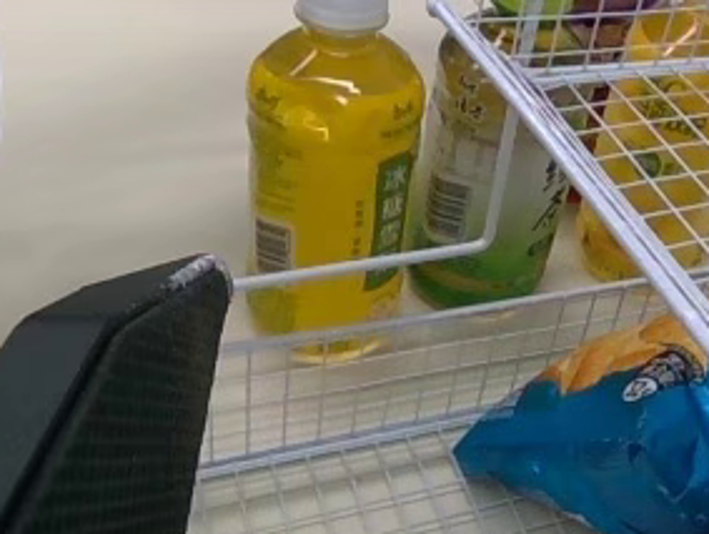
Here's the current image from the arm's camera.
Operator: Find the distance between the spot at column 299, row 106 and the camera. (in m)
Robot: roughly 0.349 meters
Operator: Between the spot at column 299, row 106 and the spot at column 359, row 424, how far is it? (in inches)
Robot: roughly 5.2 inches
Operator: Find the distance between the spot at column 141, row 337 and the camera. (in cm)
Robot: roughly 8.1 centimeters
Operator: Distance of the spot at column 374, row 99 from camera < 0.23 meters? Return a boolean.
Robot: false
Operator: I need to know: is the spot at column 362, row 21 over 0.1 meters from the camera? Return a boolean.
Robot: true
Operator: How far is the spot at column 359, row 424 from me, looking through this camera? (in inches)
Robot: roughly 15.8 inches
